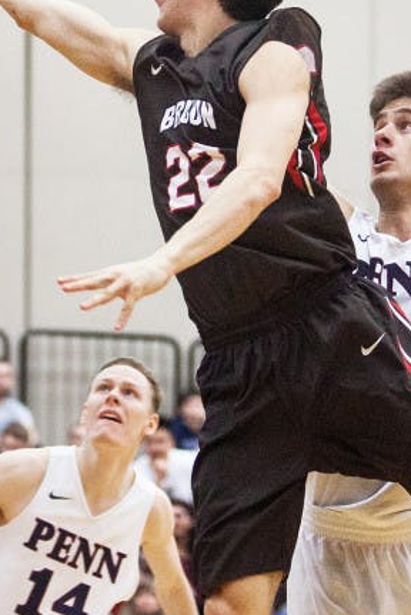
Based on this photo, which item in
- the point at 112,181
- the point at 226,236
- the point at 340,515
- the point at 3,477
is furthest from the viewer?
the point at 112,181

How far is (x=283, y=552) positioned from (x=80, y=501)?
209 centimetres

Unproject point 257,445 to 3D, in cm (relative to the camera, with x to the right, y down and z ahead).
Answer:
(13, 33, 485)

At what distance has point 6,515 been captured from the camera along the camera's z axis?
22.3 feet

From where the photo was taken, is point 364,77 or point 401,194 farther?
point 364,77

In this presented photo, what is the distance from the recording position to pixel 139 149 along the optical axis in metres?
15.8

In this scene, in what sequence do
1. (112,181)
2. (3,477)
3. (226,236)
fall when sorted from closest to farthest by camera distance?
(226,236) → (3,477) → (112,181)

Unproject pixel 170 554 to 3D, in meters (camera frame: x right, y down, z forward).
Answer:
(-0.12, 0.85, 6.89)

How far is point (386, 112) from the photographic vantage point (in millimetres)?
5725

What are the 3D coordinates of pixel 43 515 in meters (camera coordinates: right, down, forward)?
(-0.55, 0.70, 6.79)

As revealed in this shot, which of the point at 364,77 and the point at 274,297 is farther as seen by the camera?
the point at 364,77

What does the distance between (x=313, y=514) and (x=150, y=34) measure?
138cm

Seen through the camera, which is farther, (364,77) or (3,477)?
(364,77)

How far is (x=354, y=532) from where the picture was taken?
5.39m

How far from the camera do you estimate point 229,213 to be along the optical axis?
4.40 m

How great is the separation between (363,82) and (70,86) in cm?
246

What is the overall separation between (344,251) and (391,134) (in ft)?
2.67

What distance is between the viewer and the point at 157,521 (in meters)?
6.93

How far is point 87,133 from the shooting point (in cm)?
1550

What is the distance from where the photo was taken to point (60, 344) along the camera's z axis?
1529 centimetres

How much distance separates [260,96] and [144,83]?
0.46 m

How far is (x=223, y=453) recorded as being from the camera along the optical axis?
4878mm

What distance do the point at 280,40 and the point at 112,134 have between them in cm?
1079
